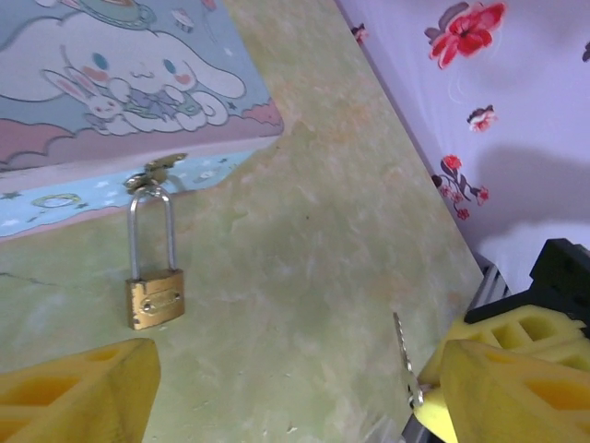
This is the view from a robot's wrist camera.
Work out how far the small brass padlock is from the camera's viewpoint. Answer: I'd estimate 7.3in.
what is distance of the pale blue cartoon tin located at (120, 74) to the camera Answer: Looks like 6.2in.
